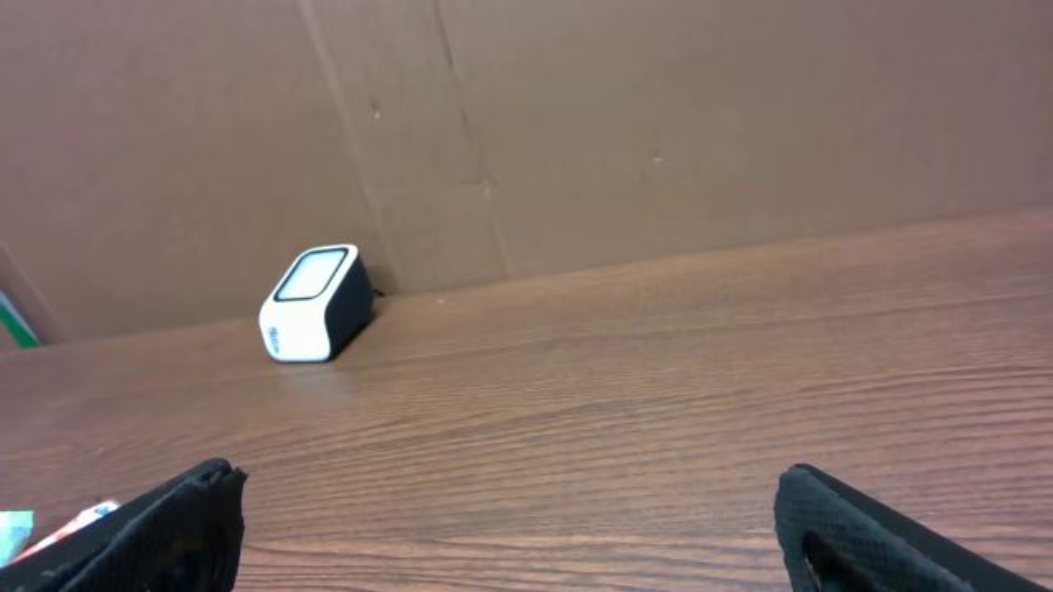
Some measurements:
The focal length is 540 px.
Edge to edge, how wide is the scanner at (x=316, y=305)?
approx. 14.4cm
